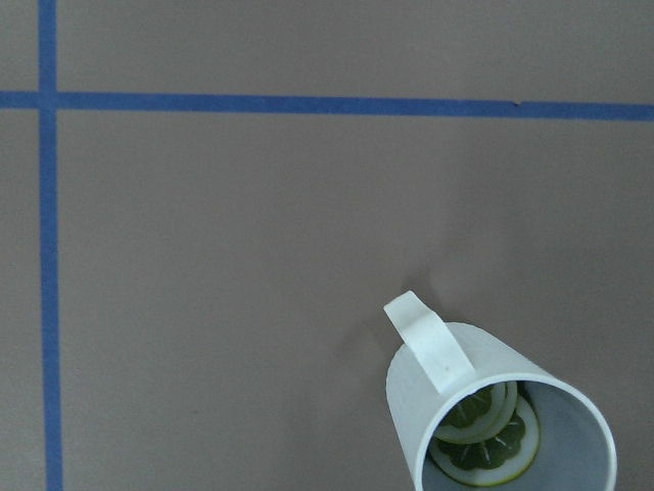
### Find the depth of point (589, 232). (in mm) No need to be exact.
282 millimeters.

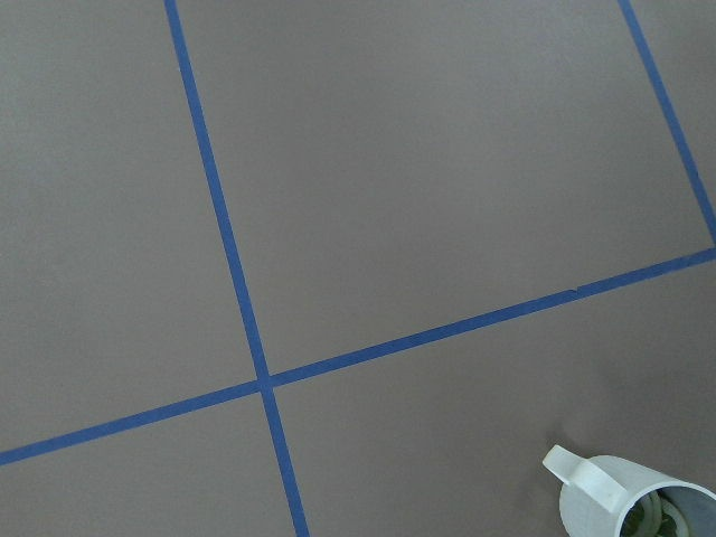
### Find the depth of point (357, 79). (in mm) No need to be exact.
389 millimeters.

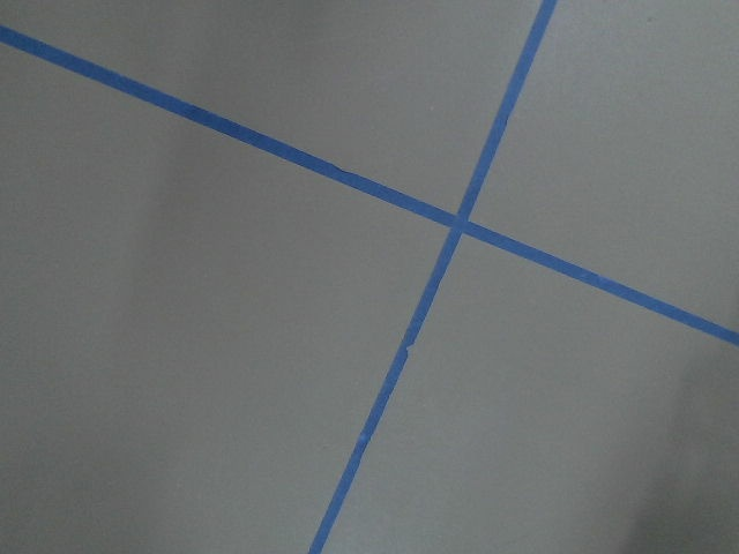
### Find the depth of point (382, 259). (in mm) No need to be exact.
402 millimeters.

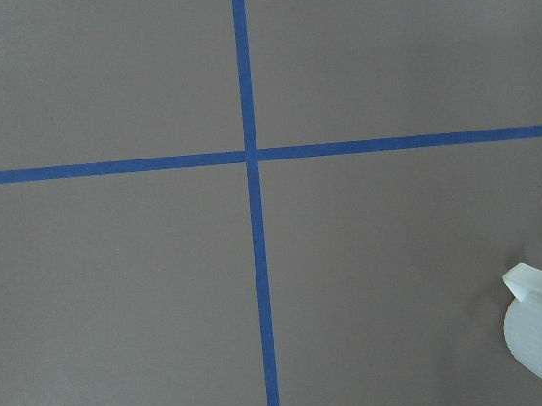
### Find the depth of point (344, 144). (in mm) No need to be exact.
372 millimeters.

